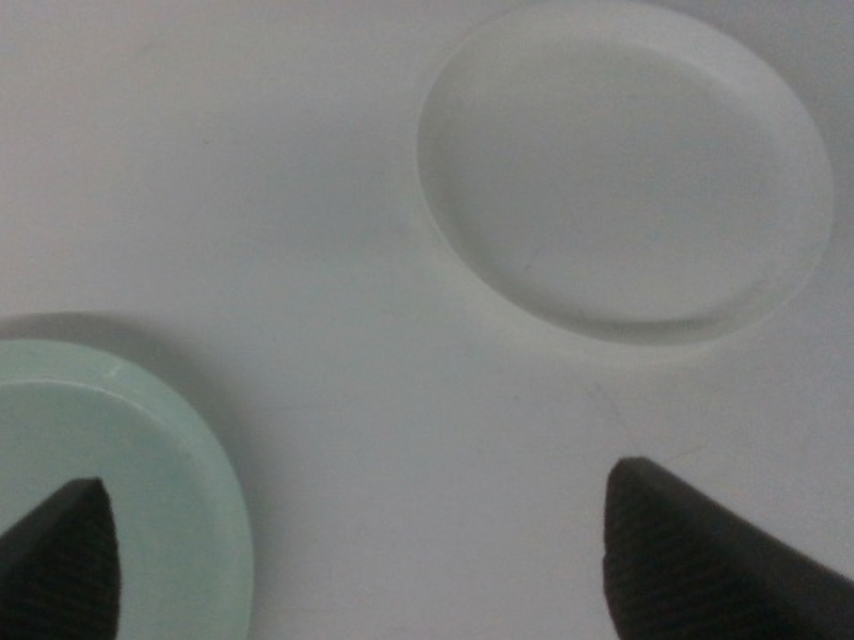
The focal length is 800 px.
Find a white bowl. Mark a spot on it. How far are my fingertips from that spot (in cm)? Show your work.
Where the fingertips would meet: pixel (367, 530), depth ≈ 11.9 cm
White bowl: pixel (627, 169), depth ≈ 38.2 cm
Ahead = object depth - fingertip depth = 38.2 - 11.9 = 26.3 cm
Right of the fingertips ≈ 13.1 cm
Down from the fingertips ≈ -10.2 cm
Distance = √(ahead² + right² + down²) = √(26.3² + 13.1² + (-10.2)²) = 31.1 cm
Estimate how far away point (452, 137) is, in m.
0.390
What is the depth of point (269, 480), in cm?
32.1
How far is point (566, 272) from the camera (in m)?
0.359
